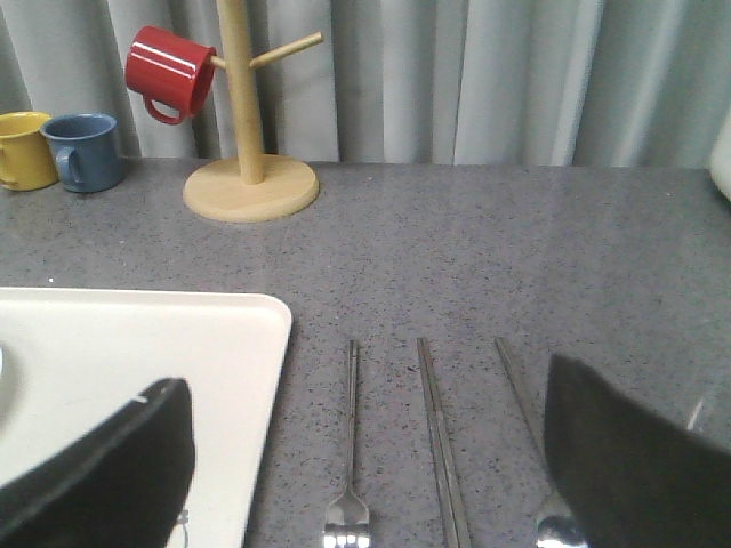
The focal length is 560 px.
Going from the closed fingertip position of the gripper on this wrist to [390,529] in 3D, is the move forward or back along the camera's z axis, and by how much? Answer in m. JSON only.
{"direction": "forward", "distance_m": 0.192}

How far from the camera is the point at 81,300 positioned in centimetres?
46.2

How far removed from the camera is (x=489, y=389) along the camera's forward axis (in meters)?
0.392

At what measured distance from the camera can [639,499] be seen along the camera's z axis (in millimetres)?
82

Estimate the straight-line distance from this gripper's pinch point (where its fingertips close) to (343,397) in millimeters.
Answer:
277

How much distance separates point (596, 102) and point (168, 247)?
0.503 meters

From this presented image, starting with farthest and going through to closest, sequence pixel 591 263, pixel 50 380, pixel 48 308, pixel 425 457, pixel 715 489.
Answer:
pixel 591 263 > pixel 48 308 > pixel 50 380 > pixel 425 457 > pixel 715 489

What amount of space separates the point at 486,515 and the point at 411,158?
0.467 metres

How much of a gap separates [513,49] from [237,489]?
1.710 feet

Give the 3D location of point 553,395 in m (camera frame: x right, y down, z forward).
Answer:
(0.038, 0.027, 0.113)

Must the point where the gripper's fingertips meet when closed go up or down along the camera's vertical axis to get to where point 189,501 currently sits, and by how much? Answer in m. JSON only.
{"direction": "down", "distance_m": 0.104}

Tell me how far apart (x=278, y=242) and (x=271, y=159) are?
166 millimetres

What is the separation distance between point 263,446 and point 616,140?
56.5 cm

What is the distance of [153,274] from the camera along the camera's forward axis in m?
0.500

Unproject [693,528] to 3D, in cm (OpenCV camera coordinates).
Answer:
(4.0, 3.2, 6.9)

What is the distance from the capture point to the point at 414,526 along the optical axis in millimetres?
310

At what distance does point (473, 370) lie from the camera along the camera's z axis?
0.408 metres

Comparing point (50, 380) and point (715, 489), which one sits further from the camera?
point (50, 380)

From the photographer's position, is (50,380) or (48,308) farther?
(48,308)

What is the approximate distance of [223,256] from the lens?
52.5 cm

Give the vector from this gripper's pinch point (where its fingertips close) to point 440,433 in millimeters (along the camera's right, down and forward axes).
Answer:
(47, 78, 245)

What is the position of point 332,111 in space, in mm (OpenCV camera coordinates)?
(-34, -177, 665)

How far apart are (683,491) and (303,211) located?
1.772 ft

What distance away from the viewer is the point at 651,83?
0.631m

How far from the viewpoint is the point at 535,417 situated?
372 mm

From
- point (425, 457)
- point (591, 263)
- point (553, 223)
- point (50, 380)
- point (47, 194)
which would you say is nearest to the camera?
point (425, 457)

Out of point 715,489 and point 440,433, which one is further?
point 440,433
